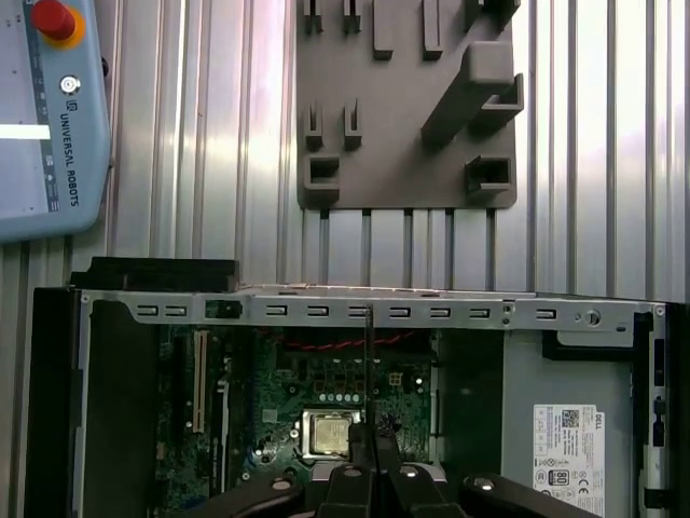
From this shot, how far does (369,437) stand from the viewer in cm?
14.4

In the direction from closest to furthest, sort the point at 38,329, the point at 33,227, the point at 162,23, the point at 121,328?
the point at 38,329
the point at 121,328
the point at 33,227
the point at 162,23

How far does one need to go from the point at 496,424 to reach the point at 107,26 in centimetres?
47.2

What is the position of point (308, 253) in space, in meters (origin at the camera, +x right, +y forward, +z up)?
(-0.032, 0.399, 0.011)

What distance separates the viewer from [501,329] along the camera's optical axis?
23.5 cm

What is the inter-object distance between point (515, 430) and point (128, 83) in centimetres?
43.1

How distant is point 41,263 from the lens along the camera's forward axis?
1.281ft

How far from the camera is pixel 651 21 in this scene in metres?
0.419

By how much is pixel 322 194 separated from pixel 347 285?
8.7 centimetres

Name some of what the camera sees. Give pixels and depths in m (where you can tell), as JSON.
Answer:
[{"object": "processor", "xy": [329, 433], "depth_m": 0.378}, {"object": "teach pendant", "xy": [43, 108], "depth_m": 0.361}, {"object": "ram", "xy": [367, 368]}]

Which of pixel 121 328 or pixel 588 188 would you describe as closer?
pixel 121 328

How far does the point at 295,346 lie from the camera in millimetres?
383

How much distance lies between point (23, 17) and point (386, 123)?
326mm

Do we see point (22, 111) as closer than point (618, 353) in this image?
No

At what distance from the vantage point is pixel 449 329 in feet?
1.210

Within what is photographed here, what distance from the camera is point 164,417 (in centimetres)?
37.6

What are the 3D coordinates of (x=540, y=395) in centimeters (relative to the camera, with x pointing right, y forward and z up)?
(11.5, 24.7, -7.6)

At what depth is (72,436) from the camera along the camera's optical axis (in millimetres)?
228
